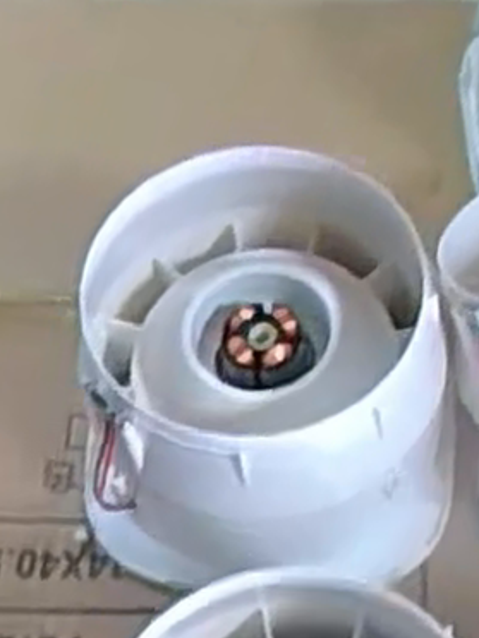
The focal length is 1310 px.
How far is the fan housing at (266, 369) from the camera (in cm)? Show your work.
Opposite edges: (266, 145), (266, 568)
True span ≈ 15.0 cm
Span in the image = 568 − 145 = 423 px
Depth = focal length × true span ÷ span in the image = 1310 × 15.0 ÷ 423 = 46.5 cm
